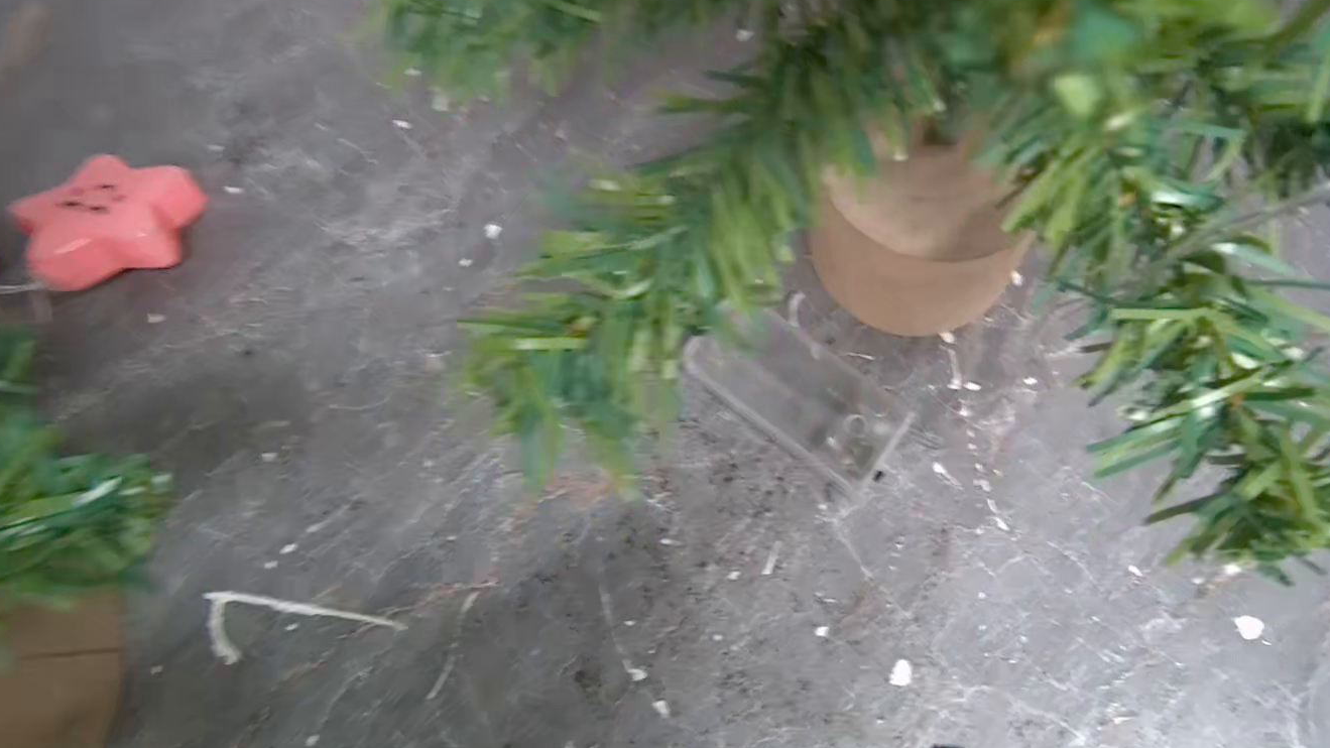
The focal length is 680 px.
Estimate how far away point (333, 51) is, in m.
0.306
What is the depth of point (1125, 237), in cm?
12.3
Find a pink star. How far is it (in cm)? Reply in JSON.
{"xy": [108, 224], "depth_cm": 25.9}
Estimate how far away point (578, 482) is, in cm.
23.7
